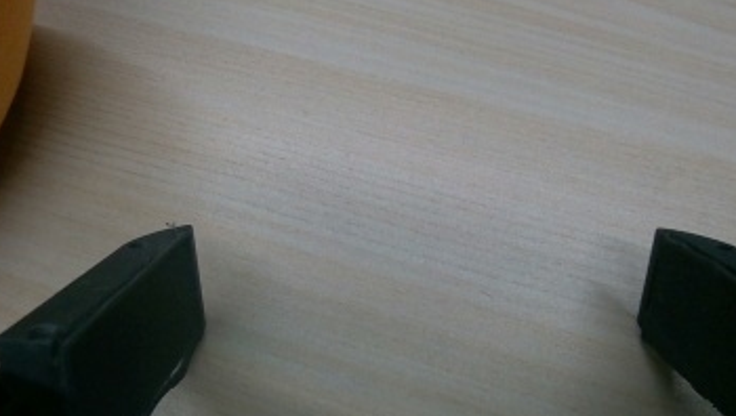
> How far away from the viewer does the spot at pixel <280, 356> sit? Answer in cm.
It's 9.8 centimetres away.
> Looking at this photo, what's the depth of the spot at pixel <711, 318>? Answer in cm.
Looks like 6.9 centimetres.
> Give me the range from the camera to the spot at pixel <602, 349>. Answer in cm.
Somewhere near 9.6 centimetres.
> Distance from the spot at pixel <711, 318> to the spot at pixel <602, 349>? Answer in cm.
My estimate is 3.0 centimetres.
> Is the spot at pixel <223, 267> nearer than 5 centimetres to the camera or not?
No.
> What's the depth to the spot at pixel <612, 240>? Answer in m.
Approximately 0.108 metres.
